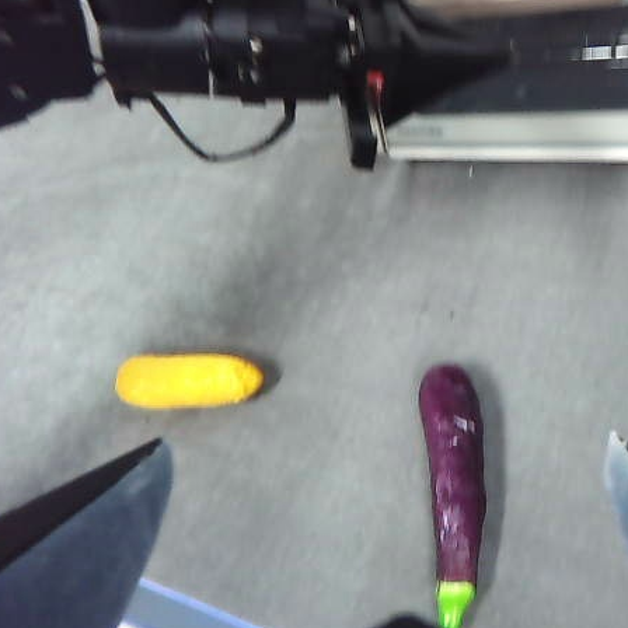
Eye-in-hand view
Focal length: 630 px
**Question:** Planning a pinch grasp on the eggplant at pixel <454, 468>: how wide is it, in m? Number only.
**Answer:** 0.033

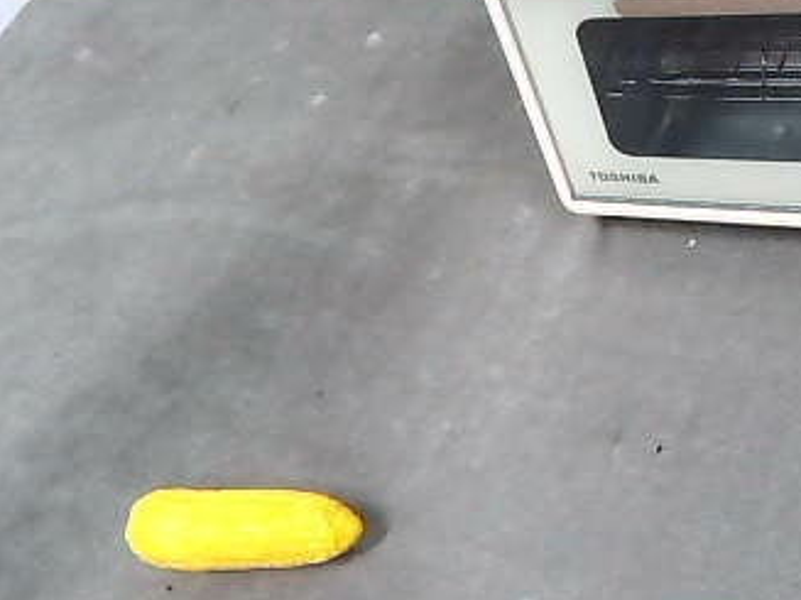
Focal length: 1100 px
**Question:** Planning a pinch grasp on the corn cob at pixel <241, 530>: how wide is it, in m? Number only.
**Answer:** 0.042

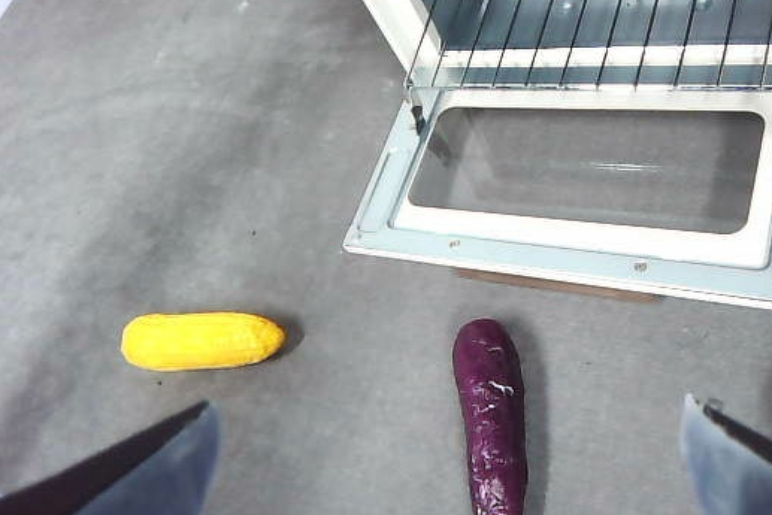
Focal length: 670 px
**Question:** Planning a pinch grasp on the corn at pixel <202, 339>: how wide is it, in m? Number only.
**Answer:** 0.041

